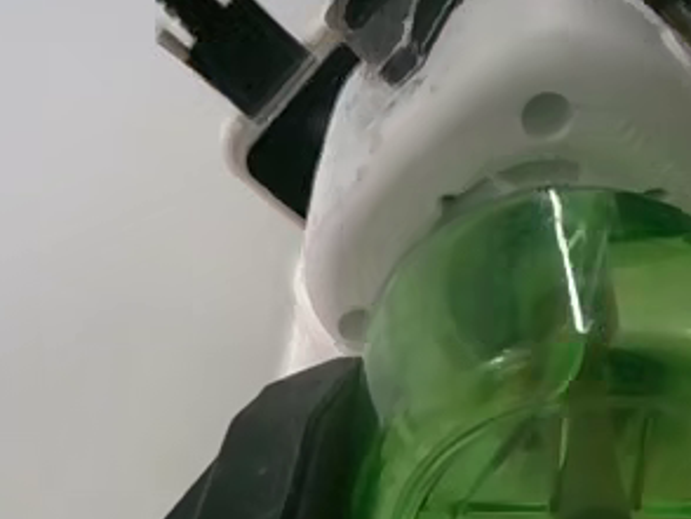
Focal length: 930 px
In camera coordinates, point column 508, row 12 has a depth of 99 millimeters.
Relative to the camera, point column 452, row 442 sits at a depth of 72 millimeters.
The distance from point column 452, row 442 to point column 428, row 273 is 20 millimeters.
The straight-line distance between point column 682, row 322 and point column 325, row 445 is 31 millimeters.
